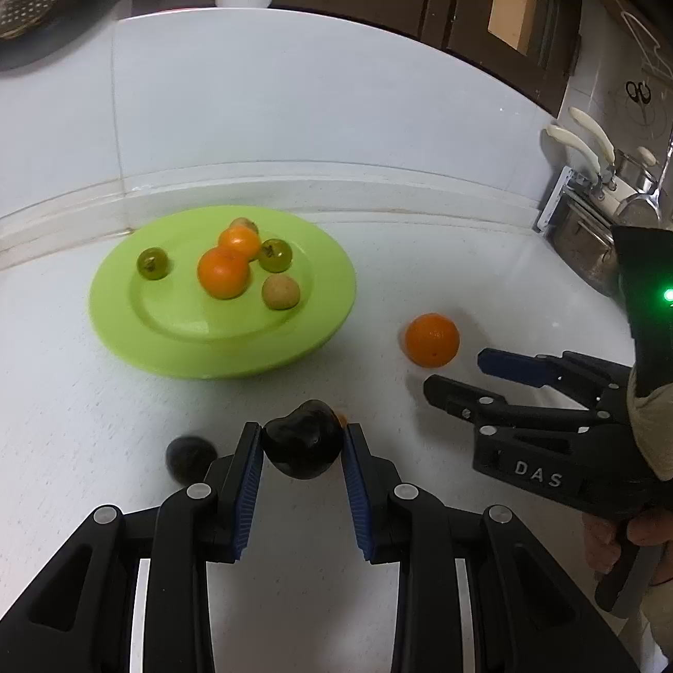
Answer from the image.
Q: Would a finger opening of 6 centimetres be too small for the dark plum?
A: no
Q: Imagine sliding the green plate at pixel <223, 352> to where the dark plum at pixel <303, 439> is: how far left/right, up/down and forward/back does it go, by the camera's axes?
A: right: 5.1 centimetres, then down: 2.9 centimetres, then back: 9.5 centimetres
